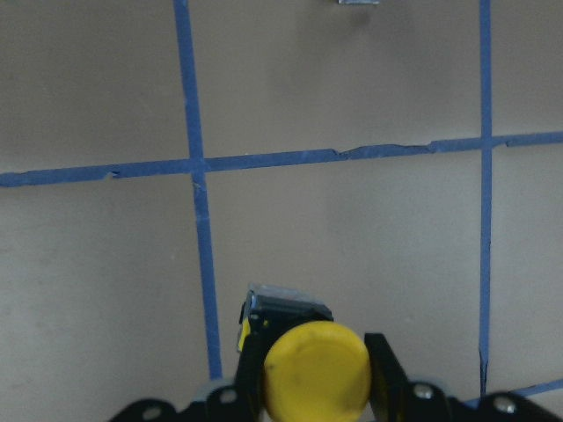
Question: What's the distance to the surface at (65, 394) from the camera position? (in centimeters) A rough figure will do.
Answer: 30 cm

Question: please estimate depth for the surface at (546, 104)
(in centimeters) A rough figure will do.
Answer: 35 cm

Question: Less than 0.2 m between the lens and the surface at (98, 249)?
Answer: nope

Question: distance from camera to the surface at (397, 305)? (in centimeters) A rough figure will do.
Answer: 35 cm

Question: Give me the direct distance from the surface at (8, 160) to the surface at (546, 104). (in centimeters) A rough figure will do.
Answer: 42 cm

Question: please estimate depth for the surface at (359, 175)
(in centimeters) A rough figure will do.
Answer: 32 cm

